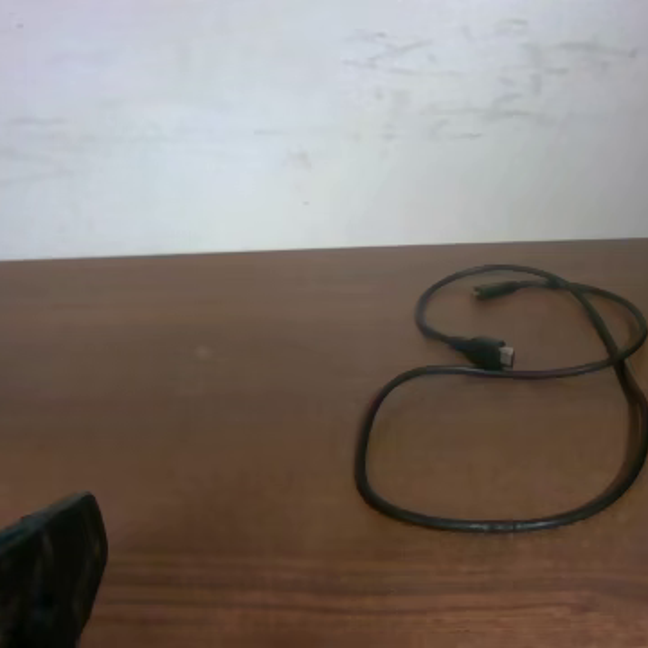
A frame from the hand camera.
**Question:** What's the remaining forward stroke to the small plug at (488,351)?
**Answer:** Around 30.2 centimeters forward.

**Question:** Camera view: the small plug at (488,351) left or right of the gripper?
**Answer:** Right!

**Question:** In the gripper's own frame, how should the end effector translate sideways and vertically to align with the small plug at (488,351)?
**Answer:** The gripper should go 6.7 centimeters right and 12.3 centimeters down.

